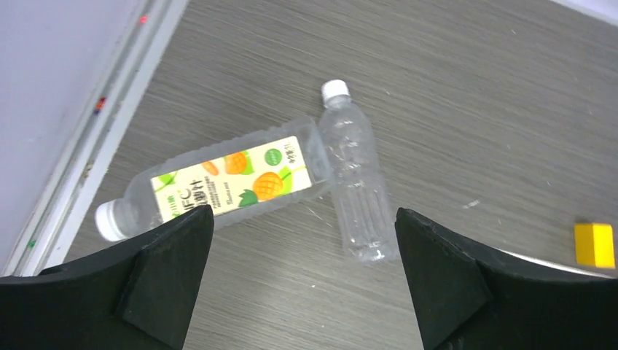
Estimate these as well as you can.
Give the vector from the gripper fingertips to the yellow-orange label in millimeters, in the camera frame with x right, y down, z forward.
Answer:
-61, -14, 139
